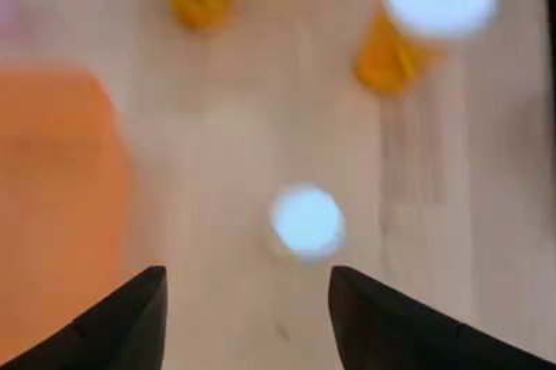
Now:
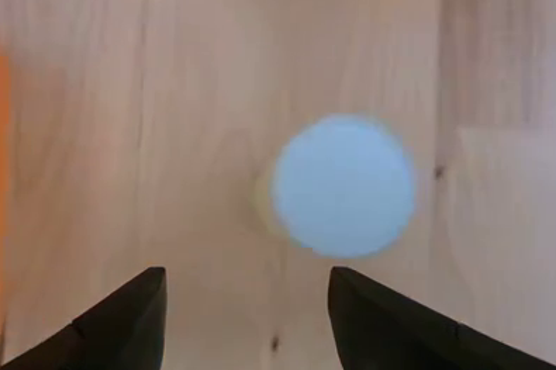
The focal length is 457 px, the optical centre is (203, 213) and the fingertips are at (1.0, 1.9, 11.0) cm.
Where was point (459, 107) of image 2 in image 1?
[395, 190]
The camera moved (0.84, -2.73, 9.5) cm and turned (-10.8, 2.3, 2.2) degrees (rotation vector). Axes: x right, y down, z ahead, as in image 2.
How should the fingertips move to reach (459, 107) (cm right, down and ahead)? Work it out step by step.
Same point in image 1: (395, 190)
Lens distortion: small
With the camera's turn undone = (395, 190) rotated by (10.8, -2.3, -2.2) degrees = (376, 96)
Shift in x = 376 - 459 = -83 px
Pixels from centre = 376 - 203 = 173 px
Depth = (focal length * move right - pixels from centre * move ahead) / shift = (457 * 0.84 - 173 * 9.5) / (-83) = (383.88 - 1643.5) / (-83) = -1259.62 / (-83) = 15.2 cm
Right of the camera = (x - centre x) * depth / focal length = (459 - 203) * 15.2 / 457 = 8.5 cm
Down from the camera = (y - centre y) * depth / focal length = (107 - 213) * 15.2 / 457 = -3.5 cm
Offset = (right, down, depth) - fingertips = (8.5, -3.5, 15.2) - (1.0, 1.9, 11.0) = (7.5, -5.4, 4.2) cm
Between the fingers? no
